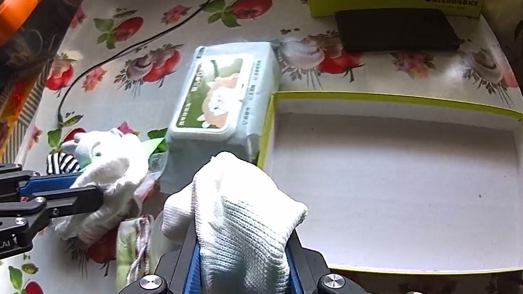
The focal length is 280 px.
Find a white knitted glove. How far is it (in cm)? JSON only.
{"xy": [245, 219], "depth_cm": 10.3}
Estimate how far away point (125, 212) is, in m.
0.27
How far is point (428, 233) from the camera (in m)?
0.20
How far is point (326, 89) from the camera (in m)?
0.29
